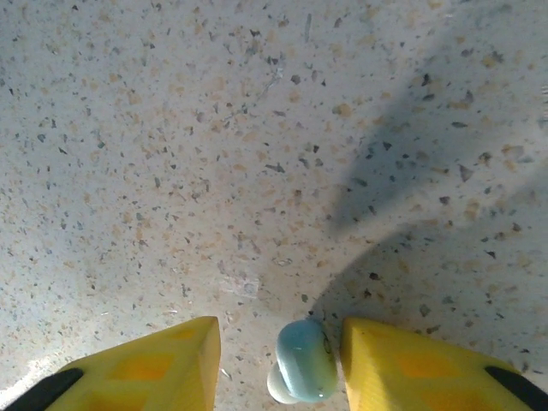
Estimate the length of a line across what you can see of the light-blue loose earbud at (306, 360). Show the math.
True size ≈ 1.6 cm
Opposite edges: (278, 362), (334, 359)
Size in the image = √((334 - 278)² + (362 - 359)²) = 56 px
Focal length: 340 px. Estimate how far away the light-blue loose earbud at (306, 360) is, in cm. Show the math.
Depth = focal length × true size / size in the image = 340 × 1.6 / 56 = 9.7 cm
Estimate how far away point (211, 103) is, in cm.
9.3
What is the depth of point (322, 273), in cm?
9.1
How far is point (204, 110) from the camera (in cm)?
9.4
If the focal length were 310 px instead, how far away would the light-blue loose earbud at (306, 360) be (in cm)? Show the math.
Depth = focal length × true size / size in the image = 310 × 1.6 / 56 = 8.9 cm
